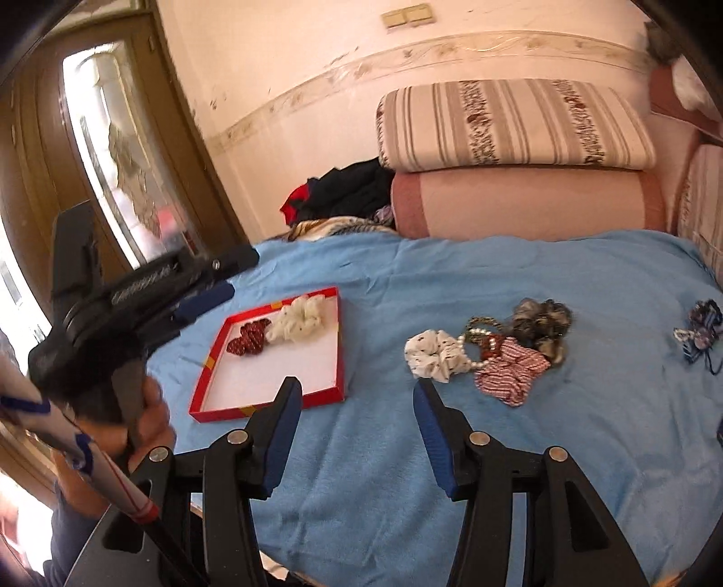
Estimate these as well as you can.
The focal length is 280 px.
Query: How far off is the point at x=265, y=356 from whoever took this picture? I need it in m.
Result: I'd say 0.473 metres.
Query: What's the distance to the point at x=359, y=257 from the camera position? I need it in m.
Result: It's roughly 0.686 metres from the lens.
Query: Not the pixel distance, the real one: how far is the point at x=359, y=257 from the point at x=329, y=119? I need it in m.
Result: Just about 0.619 metres.
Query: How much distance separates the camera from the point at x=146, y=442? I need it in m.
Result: Close to 0.115 metres.
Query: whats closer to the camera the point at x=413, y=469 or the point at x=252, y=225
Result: The closer one is the point at x=413, y=469.
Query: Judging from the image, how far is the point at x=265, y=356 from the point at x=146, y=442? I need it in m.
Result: Close to 0.360 metres.
